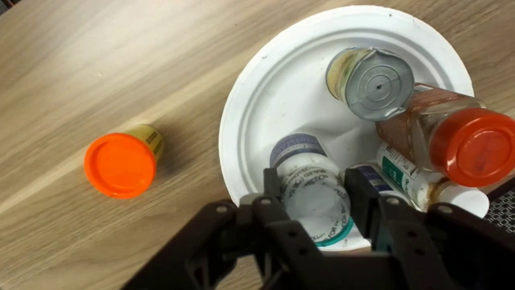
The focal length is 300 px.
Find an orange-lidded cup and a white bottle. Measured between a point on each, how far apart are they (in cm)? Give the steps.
Orange-lidded cup: at (124, 153), depth: about 21.8 cm
White bottle: at (428, 187), depth: about 20.2 cm
Offset in the image plane: about 21.6 cm
Depth offset = 21.8 - 20.2 = 1.6 cm
Total distance = sqrt(offset in the image plane^2 + depth offset^2) = sqrt(21.6^2 + 1.6^2) = 21.7 cm
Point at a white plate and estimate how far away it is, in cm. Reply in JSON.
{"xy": [281, 102], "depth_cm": 25.5}
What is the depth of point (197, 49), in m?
0.243
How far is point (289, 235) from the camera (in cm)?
9.6
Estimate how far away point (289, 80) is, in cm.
24.8
